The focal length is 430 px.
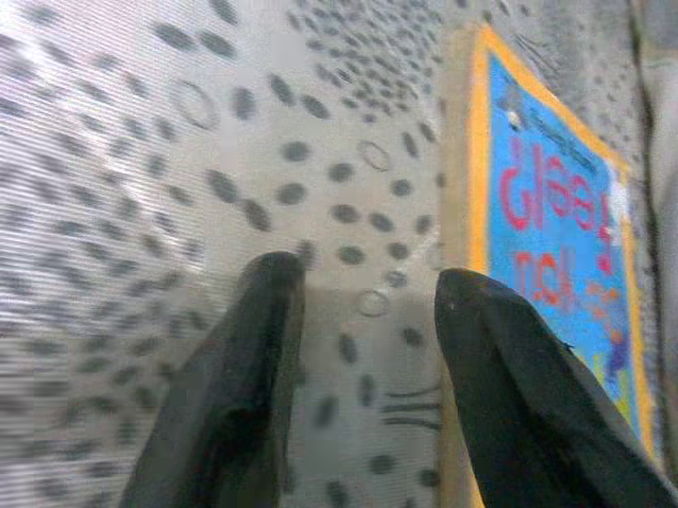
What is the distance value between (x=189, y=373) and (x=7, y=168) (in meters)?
0.052

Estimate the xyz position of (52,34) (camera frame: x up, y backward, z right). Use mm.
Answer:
(44, -86, -58)

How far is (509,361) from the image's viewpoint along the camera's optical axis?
2.59 inches

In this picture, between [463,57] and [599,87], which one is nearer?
[463,57]

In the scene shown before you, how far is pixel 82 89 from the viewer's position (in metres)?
0.087

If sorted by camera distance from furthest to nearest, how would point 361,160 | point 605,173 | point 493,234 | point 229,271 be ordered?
point 605,173, point 493,234, point 361,160, point 229,271

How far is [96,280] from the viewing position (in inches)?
3.26

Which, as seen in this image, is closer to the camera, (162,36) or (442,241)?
(162,36)

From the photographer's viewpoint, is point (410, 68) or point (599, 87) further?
point (599, 87)

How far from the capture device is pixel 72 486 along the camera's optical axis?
0.075 metres

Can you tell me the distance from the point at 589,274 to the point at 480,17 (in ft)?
0.372

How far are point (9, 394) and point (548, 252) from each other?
16.1cm

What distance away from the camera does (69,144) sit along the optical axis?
0.277ft

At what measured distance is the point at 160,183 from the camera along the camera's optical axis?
92 mm

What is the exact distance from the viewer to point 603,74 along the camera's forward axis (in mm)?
240

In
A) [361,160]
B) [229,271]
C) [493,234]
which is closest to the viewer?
[229,271]

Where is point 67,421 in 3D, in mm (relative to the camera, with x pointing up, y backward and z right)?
(-30, -76, -49)

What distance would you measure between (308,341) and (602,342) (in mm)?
138

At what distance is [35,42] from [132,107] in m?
0.020

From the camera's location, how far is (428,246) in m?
0.133

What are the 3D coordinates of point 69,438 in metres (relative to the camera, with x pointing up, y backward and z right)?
(-0.033, -0.076, -0.049)

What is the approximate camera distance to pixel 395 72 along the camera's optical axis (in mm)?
138

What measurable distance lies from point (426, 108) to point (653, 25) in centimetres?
26.5
